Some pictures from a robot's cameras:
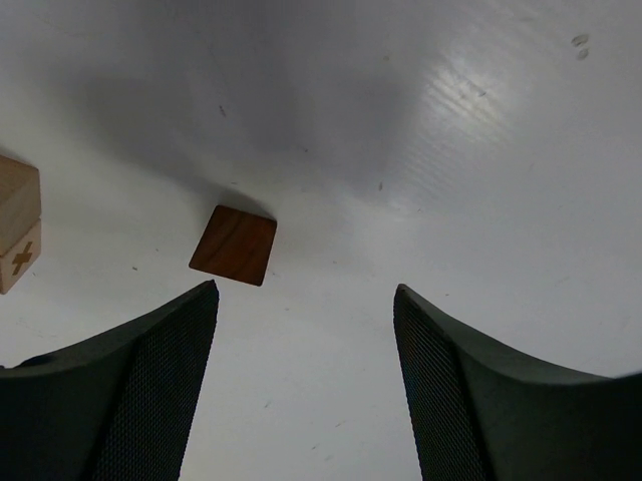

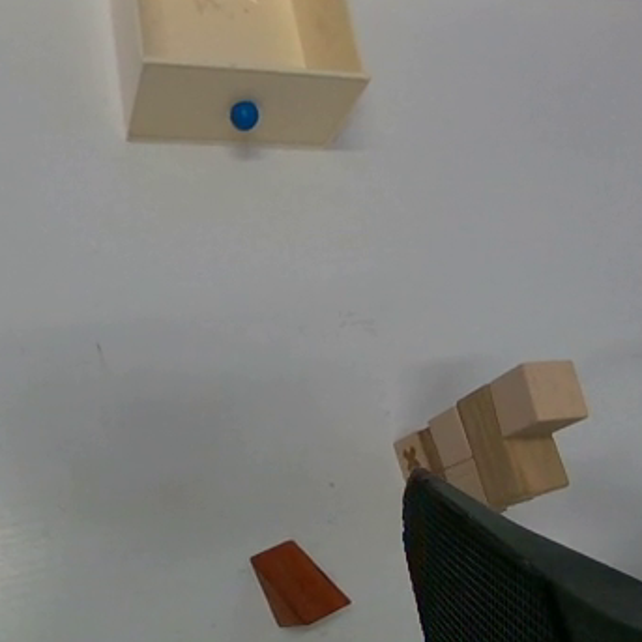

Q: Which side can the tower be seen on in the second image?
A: Right.
